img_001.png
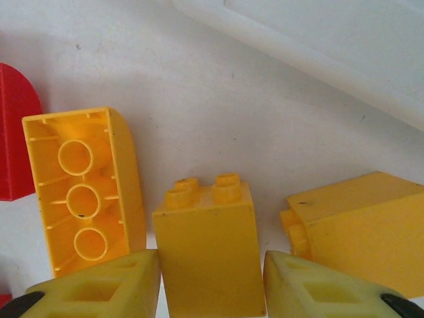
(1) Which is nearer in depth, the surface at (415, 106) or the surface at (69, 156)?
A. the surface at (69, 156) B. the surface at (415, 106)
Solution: B.
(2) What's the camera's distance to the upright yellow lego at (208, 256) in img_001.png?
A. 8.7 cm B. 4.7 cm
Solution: A.
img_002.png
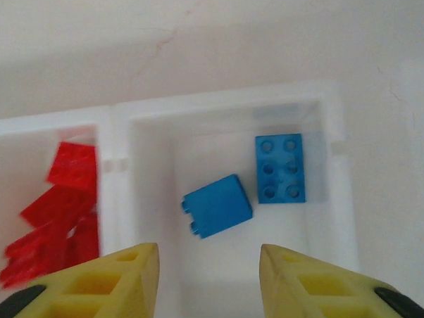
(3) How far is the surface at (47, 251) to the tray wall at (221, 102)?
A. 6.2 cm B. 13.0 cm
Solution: B.
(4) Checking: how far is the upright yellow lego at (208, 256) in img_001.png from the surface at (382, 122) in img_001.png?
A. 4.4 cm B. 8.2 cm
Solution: B.
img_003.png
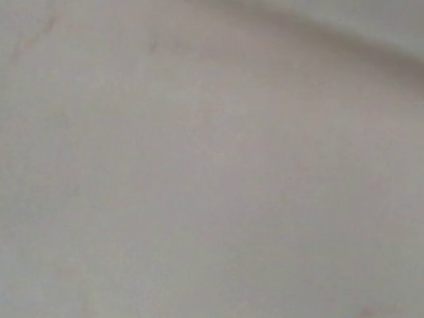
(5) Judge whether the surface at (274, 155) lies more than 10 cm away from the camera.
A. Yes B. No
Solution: A.
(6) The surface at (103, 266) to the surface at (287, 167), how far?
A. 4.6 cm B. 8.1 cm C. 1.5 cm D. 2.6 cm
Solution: B.
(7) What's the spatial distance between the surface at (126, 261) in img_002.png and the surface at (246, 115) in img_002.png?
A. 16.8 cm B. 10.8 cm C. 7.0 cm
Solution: B.
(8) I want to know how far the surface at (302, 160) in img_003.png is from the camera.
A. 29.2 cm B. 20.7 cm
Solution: B.
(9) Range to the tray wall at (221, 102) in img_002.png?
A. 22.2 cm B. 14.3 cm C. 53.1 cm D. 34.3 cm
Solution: B.
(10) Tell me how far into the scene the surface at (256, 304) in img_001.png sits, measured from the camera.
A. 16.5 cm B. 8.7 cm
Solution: B.
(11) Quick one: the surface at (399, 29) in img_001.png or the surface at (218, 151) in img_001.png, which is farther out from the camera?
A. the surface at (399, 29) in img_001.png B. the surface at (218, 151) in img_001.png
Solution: B.
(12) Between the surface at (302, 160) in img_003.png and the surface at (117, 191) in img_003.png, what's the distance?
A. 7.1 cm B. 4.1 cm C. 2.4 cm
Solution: A.
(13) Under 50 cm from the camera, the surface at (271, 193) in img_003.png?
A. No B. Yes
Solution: B.
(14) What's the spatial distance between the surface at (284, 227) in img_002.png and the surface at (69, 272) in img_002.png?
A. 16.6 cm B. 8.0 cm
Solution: A.
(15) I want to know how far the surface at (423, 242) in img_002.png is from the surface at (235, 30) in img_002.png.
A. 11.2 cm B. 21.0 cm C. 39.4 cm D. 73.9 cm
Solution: B.
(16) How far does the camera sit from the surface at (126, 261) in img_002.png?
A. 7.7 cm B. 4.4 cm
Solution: A.
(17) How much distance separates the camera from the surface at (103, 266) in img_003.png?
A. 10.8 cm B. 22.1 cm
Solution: B.
